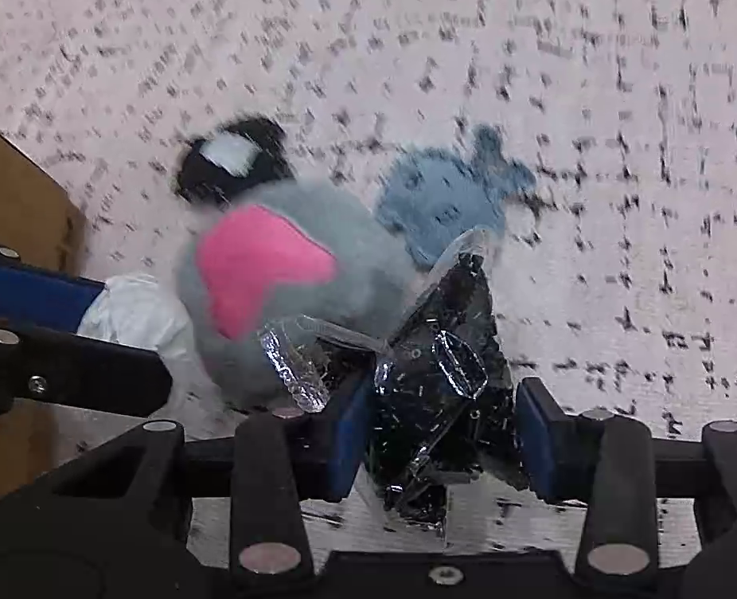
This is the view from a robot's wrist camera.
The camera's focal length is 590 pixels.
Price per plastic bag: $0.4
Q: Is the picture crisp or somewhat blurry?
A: Somewhat blurry
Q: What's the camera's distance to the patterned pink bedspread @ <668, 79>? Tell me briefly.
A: Somewhere near 282 millimetres.
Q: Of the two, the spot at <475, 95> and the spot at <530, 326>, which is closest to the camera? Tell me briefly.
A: The spot at <530, 326> is closer.
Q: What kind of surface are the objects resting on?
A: A pale, fabric-like surface
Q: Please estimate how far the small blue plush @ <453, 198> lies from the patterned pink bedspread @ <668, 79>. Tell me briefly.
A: Around 149 millimetres.
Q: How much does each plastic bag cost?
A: Each plastic bag costs $0.4.
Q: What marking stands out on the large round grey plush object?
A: It has a bright pink patch on it.
